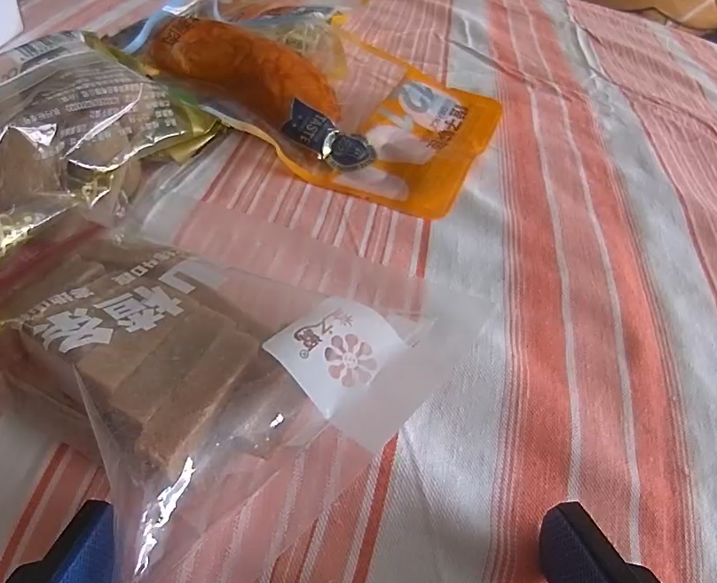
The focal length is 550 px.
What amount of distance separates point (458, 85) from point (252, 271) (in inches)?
6.57

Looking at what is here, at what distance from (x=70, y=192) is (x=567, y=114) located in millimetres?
228

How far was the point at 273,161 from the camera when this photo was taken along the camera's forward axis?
21.1cm

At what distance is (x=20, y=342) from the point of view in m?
0.111

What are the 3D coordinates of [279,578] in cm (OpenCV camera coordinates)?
(-1.6, 5.9, 10.1)

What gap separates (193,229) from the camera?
0.180 metres

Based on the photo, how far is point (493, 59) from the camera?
0.302 m

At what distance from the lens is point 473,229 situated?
18.3 cm

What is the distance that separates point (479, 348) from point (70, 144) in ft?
0.408

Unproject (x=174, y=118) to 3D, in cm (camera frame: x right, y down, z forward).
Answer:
(-5.8, -5.7, 16.3)

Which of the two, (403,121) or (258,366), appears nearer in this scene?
(258,366)

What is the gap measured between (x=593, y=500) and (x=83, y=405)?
11.9 cm

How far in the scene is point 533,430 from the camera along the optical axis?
0.128 meters

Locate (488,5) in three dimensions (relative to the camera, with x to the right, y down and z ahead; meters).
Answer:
(0.106, -0.233, 0.393)

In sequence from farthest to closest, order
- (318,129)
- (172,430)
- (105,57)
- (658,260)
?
(318,129) > (658,260) > (105,57) > (172,430)

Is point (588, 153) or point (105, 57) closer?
point (105, 57)

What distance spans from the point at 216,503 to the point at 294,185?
125mm

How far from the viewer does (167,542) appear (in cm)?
10.2

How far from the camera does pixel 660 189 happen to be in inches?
8.30

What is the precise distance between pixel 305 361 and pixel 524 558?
0.211 ft

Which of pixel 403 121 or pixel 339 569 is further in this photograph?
pixel 403 121

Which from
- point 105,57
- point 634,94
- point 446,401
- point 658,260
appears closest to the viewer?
point 446,401

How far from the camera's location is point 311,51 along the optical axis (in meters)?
0.237
